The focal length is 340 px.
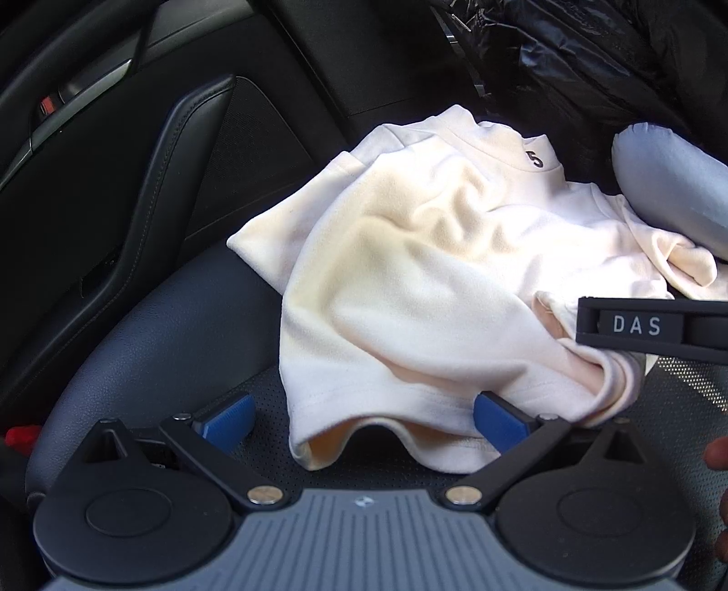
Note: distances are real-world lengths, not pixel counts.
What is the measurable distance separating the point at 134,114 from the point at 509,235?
0.320 m

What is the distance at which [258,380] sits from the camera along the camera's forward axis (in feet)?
0.557

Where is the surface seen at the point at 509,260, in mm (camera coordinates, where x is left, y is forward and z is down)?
(-85, 182, -30)

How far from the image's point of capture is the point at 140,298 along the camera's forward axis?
0.849 feet

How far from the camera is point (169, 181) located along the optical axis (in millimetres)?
223

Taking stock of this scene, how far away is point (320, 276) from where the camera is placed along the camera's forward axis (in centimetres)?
14.6

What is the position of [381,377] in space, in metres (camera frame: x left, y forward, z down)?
(-0.007, 0.126, 0.024)

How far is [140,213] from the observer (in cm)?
22.5

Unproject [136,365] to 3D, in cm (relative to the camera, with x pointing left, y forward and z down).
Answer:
(12.7, 15.8, 2.9)

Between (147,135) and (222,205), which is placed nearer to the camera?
(147,135)

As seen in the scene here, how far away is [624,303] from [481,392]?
6.3cm

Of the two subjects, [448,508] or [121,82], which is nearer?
[448,508]

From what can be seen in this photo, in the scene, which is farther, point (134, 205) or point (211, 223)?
point (211, 223)

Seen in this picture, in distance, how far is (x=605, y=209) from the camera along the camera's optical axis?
20.5 centimetres

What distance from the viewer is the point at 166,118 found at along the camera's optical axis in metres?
0.202

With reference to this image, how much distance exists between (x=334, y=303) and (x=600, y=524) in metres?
0.129

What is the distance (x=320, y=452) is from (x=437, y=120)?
0.763 ft

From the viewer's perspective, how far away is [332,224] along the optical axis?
14.7cm

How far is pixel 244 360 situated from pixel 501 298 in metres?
0.134

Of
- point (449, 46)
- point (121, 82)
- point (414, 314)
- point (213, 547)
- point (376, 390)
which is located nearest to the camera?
point (213, 547)

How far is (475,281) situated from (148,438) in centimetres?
14.2

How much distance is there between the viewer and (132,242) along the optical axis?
0.233m

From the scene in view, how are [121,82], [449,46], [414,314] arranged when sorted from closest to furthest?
[414,314], [121,82], [449,46]
